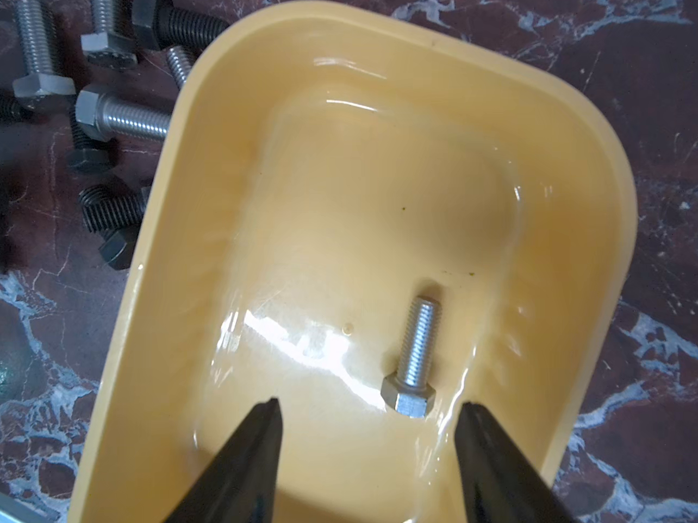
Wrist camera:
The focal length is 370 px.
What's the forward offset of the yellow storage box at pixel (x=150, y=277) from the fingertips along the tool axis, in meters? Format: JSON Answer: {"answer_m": 0.048}
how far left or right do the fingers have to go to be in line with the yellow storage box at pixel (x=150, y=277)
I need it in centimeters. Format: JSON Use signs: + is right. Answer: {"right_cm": -8.1}
